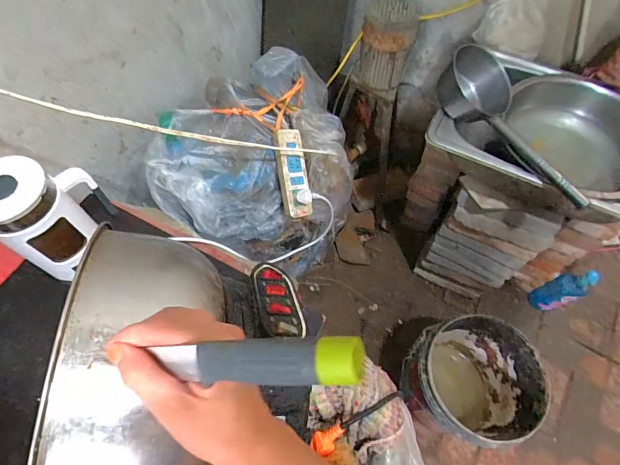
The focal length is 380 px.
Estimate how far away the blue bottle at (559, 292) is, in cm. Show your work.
Opposite edges: (529, 303), (599, 274)
Actual span ≈ 25.6 cm
Span in pixels = √((599 − 529)² + (303 − 274)²) = 76 px
Depth = focal length × actual span / span in pixels = 380 × 25.6 / 76 = 128.0 cm
